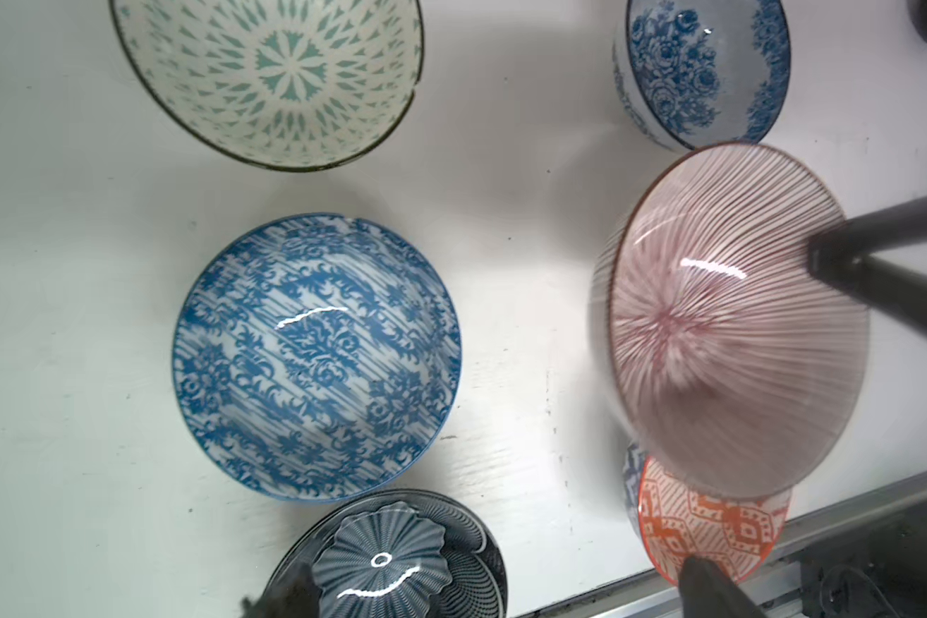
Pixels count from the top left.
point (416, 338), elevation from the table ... 2.4 cm
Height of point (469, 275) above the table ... 0.0 cm
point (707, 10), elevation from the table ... 2.7 cm
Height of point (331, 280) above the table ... 1.5 cm
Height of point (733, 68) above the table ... 2.7 cm
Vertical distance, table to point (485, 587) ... 4.8 cm
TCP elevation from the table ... 18.9 cm
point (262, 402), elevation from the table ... 2.0 cm
